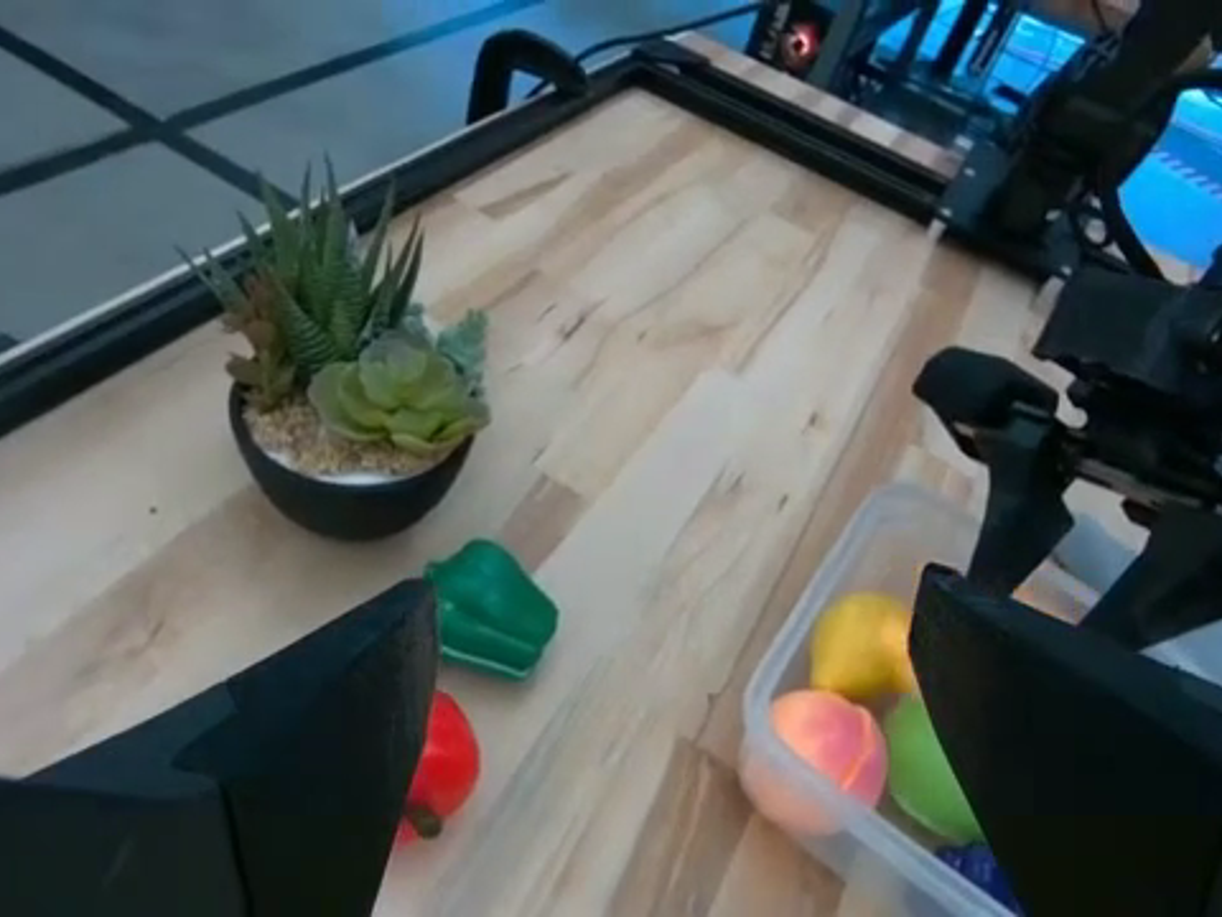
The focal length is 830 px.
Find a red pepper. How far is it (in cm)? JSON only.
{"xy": [446, 767], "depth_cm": 27.2}
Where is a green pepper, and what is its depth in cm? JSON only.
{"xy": [497, 612], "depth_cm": 32.1}
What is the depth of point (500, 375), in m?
0.465
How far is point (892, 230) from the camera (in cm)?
70.3
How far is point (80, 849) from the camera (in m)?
0.045
